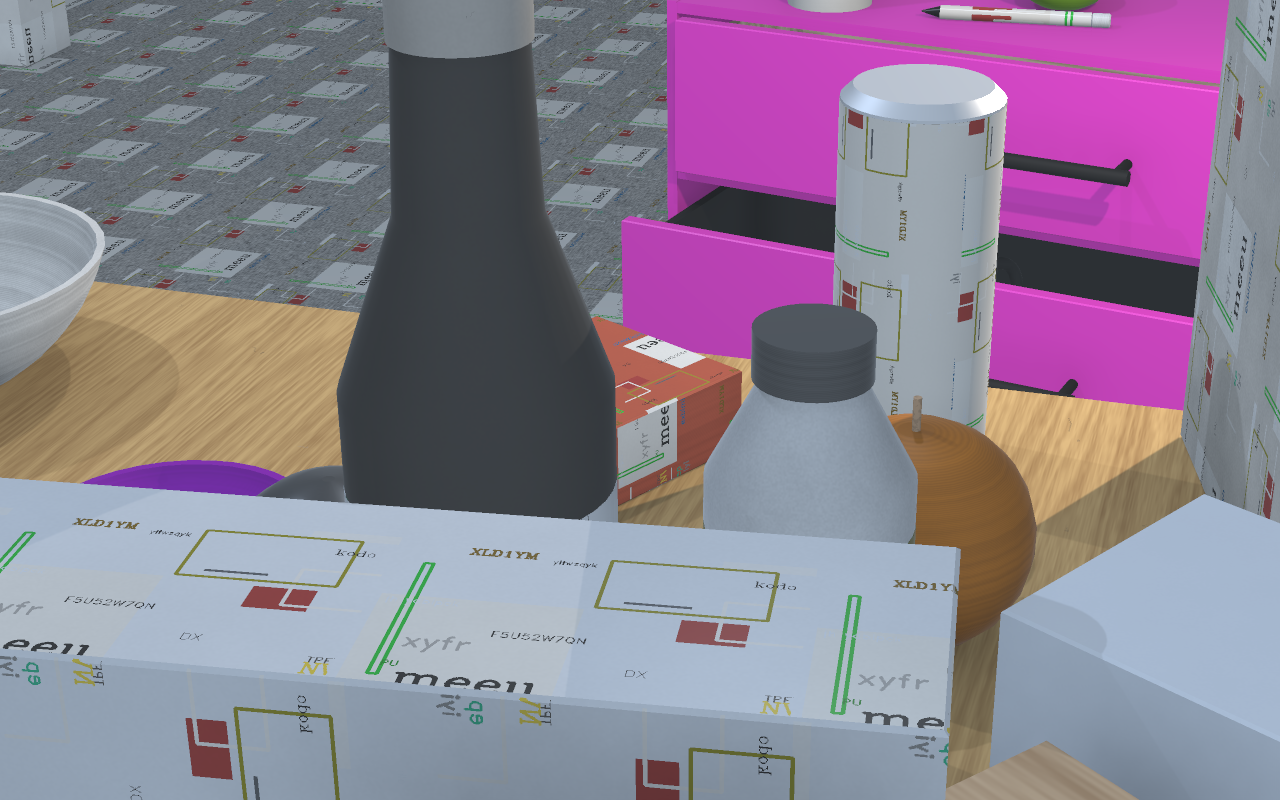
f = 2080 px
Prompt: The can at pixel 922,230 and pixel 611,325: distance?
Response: 5.6 inches

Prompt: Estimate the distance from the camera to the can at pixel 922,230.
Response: 25.7 inches

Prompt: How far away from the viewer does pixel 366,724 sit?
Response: 12.4 inches

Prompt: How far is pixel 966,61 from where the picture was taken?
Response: 58.9 inches

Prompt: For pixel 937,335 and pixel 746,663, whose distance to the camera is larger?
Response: Pixel 937,335

